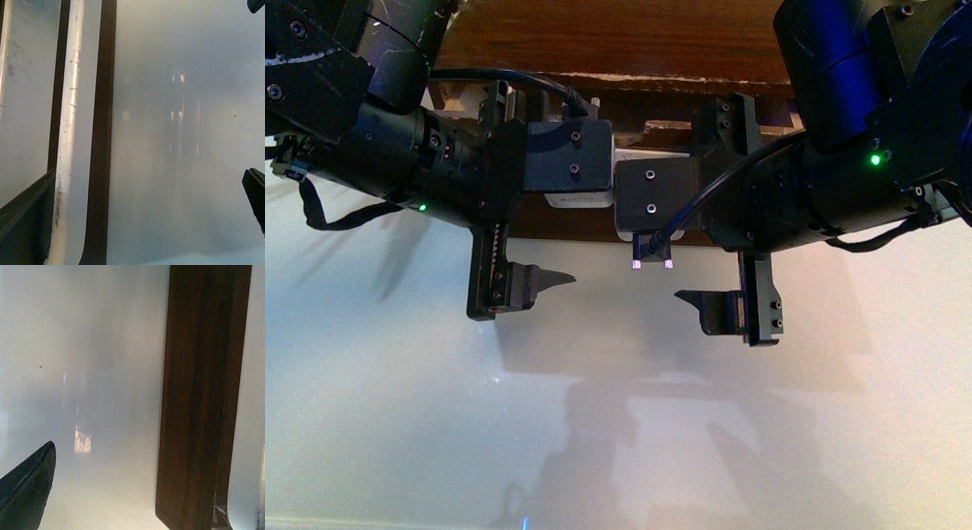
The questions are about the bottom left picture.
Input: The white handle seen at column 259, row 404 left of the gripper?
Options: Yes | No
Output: No
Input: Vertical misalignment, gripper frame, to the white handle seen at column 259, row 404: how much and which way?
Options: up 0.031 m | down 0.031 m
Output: up 0.031 m
